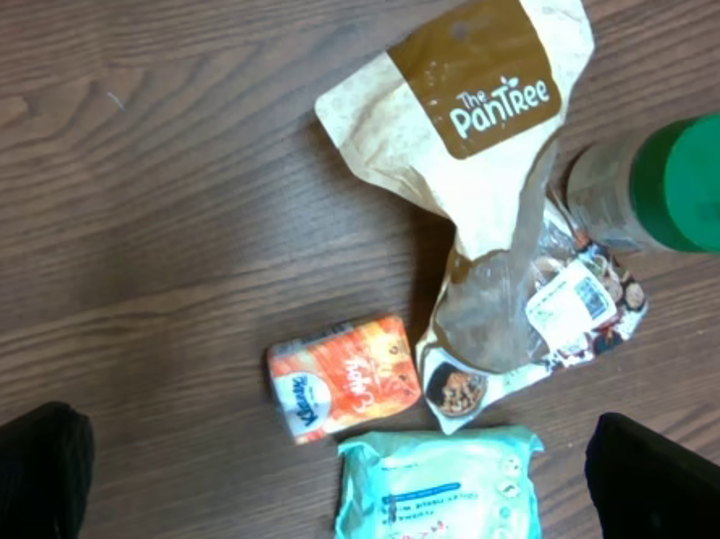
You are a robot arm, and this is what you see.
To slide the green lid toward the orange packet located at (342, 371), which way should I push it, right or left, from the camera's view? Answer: Left.
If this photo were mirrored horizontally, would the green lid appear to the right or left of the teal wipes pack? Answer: Left.
